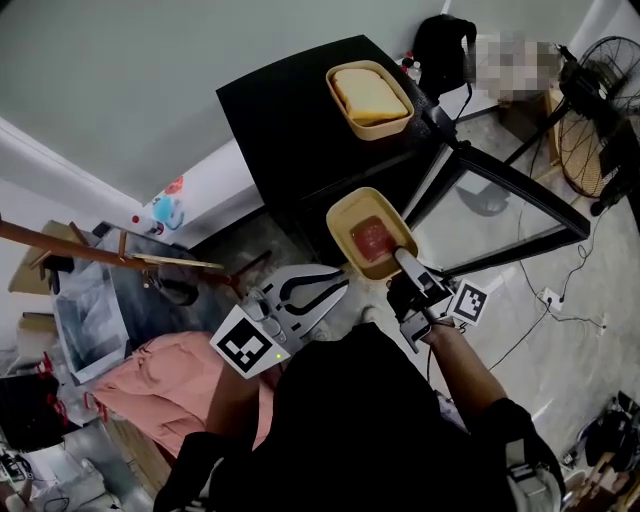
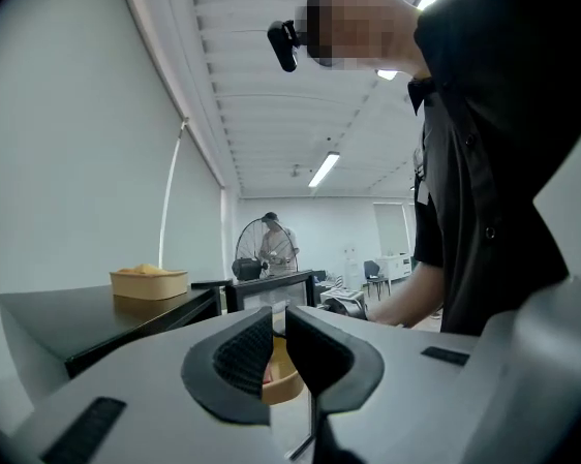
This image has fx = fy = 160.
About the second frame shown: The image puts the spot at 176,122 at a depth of 106.5cm.
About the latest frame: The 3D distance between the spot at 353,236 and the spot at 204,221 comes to 357.4cm.
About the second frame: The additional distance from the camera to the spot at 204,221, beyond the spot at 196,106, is 80.5cm.
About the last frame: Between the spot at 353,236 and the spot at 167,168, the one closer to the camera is the spot at 167,168.
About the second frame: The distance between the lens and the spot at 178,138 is 115.8cm.
